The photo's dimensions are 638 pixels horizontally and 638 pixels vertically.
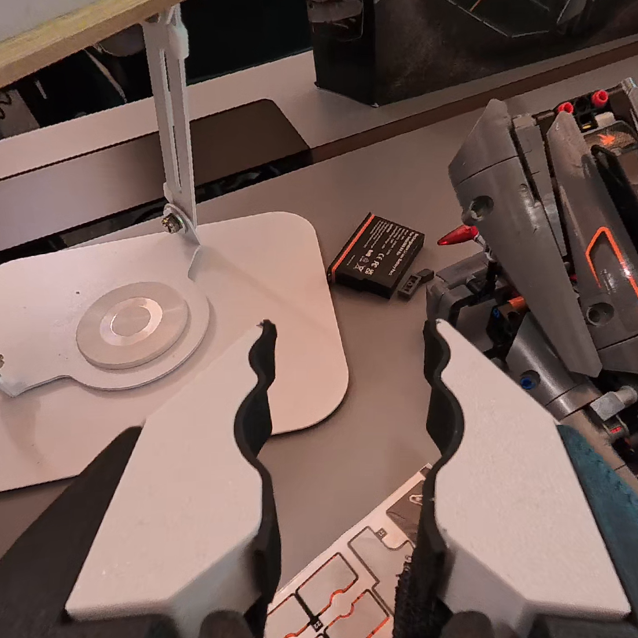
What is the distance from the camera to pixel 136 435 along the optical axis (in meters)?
0.09

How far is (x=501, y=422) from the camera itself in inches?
3.48

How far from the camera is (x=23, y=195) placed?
1.282 ft

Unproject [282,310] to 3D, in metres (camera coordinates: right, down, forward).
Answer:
(-0.020, -0.002, 0.276)

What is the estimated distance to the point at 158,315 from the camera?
276mm

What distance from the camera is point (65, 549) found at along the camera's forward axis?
6.8cm

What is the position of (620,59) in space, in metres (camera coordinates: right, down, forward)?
(0.267, -0.222, 0.423)

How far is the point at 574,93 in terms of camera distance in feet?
1.30

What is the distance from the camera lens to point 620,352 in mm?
162

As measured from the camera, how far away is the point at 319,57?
425mm

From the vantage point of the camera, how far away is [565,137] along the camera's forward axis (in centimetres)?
17.4

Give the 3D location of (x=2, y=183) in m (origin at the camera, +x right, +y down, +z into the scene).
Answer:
(-0.248, -0.101, 0.405)
